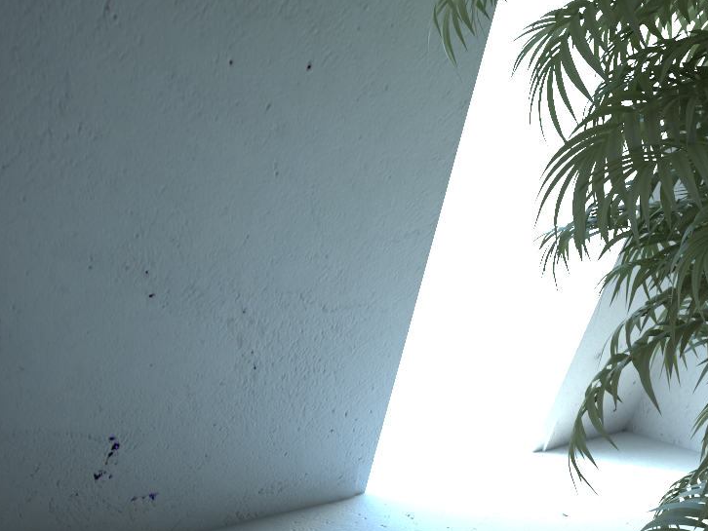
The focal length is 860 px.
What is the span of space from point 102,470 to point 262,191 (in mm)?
920

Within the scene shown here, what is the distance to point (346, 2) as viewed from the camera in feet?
5.61

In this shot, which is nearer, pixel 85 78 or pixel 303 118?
pixel 85 78

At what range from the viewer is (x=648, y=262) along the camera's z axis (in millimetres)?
1164

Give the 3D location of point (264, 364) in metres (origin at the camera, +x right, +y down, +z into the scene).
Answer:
(-0.23, 0.26, 2.28)

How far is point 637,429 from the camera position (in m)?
3.21

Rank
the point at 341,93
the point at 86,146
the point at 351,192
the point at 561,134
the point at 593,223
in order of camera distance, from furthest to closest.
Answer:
the point at 351,192, the point at 341,93, the point at 86,146, the point at 593,223, the point at 561,134

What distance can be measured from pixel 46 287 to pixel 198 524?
3.47ft

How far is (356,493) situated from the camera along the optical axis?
9.30 feet

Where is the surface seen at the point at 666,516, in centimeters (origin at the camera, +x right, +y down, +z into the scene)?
(39, 31, 105)

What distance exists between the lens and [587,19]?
3.04 feet

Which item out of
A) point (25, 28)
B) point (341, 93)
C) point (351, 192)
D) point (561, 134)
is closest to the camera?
point (561, 134)

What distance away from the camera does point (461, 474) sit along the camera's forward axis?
2944 millimetres

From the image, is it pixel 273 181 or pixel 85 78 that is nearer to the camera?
pixel 85 78

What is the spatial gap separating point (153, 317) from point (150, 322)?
2cm

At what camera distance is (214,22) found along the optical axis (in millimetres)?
1639

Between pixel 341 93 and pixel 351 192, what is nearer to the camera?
pixel 341 93

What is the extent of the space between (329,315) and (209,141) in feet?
2.09

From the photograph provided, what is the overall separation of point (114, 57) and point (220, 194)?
384 millimetres

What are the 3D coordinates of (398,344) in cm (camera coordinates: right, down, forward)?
(13, 22, 243)

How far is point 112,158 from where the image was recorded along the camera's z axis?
1.74 meters

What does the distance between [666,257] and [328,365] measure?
1.40 m

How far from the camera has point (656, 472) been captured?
2.76 meters
